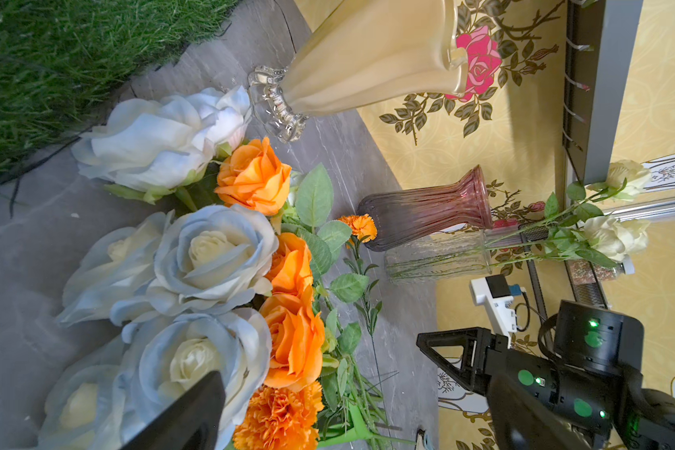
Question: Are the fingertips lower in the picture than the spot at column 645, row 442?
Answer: no

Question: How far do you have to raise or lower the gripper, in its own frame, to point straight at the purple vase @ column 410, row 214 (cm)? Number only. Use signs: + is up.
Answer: -9.0

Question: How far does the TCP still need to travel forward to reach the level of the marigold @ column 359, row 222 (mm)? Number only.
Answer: 323

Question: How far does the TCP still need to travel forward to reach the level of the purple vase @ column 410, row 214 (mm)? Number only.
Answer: 361

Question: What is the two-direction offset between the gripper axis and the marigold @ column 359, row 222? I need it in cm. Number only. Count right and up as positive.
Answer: [+1.2, -8.7]

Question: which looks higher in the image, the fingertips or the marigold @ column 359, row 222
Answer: the marigold @ column 359, row 222

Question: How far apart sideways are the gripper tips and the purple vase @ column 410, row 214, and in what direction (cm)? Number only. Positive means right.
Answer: +10.0

